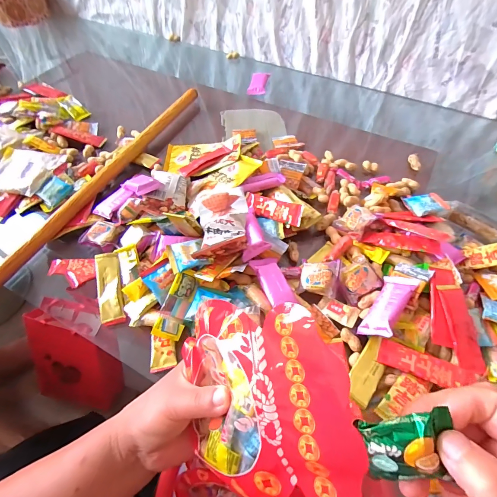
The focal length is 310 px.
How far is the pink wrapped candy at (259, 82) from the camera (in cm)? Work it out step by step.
Edge pixels: (261, 72), (255, 95)
Physical span ≈ 5.9 cm
Apparent span = √((261 − 255)² + (95 − 72)²) = 24 px
Distance = focal length × physical span ÷ apparent span = 310 × 5.9 ÷ 24 = 76.2 cm
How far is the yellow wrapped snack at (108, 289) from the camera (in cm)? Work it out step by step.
Edge pixels: (104, 253), (114, 324)
Physical span ≈ 10.4 cm
Apparent span = √((114 − 104)² + (324 − 253)²) = 72 px
Distance = focal length × physical span ÷ apparent span = 310 × 10.4 ÷ 72 = 44.8 cm
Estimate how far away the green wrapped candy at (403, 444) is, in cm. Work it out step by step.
Edge pixels: (354, 425), (452, 425)
Physical span ≈ 5.2 cm
Apparent span = 452 − 354 = 98 px
Distance = focal length × physical span ÷ apparent span = 310 × 5.2 ÷ 98 = 16.4 cm
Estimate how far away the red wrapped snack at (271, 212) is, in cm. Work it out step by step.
Edge pixels: (246, 202), (302, 216)
Physical span ≈ 9.0 cm
Apparent span = √((302 − 246)² + (216 − 202)²) = 58 px
Distance = focal length × physical span ÷ apparent span = 310 × 9.0 ÷ 58 = 48.1 cm
